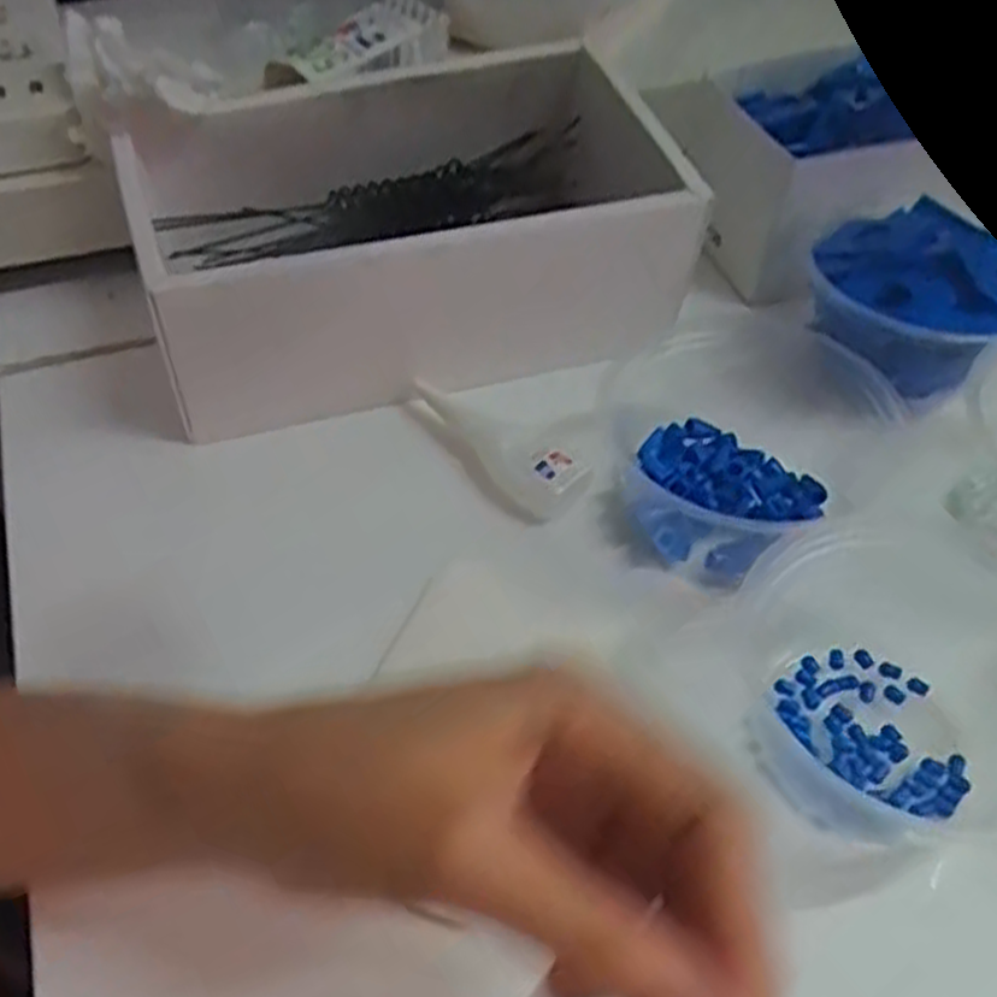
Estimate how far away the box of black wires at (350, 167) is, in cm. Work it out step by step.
Endpoints: (145, 292), (702, 178)
Actual span ≈ 26.4 cm
Span in the image = √((702 − 145)² + (292 − 178)²) = 569 px
Focal length ≈ 950 px
Distance from the camera = focal length × actual span ÷ span in the image = 950 × 26.4 ÷ 569 = 44.1 cm
